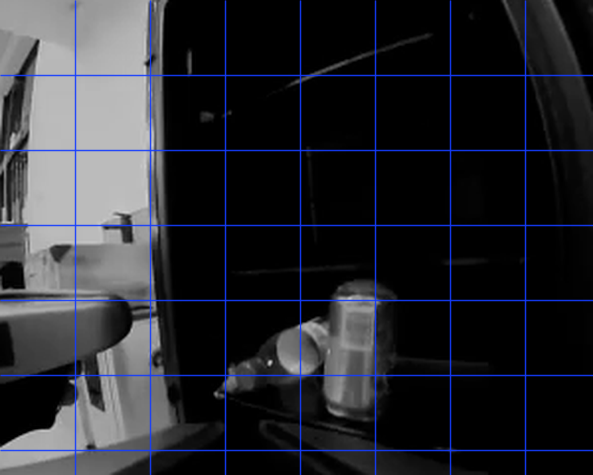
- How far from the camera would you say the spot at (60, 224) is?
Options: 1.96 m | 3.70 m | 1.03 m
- 1.96 m
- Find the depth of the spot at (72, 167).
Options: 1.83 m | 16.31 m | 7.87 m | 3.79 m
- 1.83 m
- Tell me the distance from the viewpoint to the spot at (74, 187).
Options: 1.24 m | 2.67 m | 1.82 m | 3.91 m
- 1.82 m
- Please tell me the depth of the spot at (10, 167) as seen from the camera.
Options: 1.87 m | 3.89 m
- 3.89 m
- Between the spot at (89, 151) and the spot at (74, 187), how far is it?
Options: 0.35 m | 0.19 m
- 0.35 m
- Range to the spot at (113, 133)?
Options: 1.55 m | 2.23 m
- 1.55 m
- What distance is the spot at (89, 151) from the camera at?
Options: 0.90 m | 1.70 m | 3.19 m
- 1.70 m
